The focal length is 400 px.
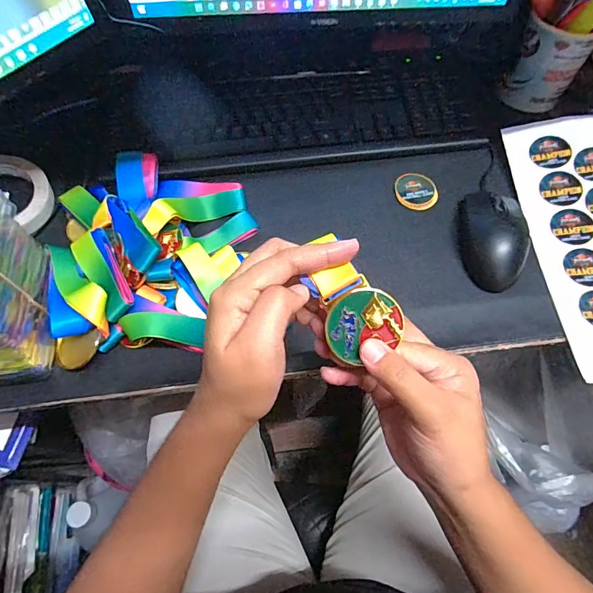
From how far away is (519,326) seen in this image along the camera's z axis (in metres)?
0.375

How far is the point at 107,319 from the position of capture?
0.347 m

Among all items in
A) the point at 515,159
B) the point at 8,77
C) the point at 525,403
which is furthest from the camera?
the point at 525,403

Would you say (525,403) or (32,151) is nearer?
(32,151)

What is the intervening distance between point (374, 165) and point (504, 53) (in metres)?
0.215

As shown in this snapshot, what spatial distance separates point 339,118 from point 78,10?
0.944ft

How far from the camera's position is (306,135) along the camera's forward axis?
45.4 cm

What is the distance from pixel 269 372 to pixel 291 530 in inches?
14.98

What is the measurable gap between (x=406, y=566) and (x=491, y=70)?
0.588 meters

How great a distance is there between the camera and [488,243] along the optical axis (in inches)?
15.47

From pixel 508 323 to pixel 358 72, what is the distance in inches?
13.51

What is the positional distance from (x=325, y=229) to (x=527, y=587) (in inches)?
13.00

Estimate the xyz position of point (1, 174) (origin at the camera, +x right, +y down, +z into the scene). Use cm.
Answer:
(-31.4, -13.0, 42.3)

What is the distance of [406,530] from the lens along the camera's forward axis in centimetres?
43.3

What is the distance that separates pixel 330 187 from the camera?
441mm

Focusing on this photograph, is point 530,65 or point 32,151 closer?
point 32,151

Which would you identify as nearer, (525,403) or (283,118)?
(283,118)

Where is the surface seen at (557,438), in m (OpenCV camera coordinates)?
(0.407, 0.222, 0.619)

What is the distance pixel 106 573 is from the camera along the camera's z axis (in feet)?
0.818

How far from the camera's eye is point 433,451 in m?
0.233

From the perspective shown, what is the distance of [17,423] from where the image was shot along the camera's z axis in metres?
0.455

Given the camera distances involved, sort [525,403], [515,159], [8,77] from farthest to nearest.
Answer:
[525,403] → [515,159] → [8,77]

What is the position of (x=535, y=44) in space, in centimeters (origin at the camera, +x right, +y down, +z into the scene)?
(27.2, -28.7, 45.1)
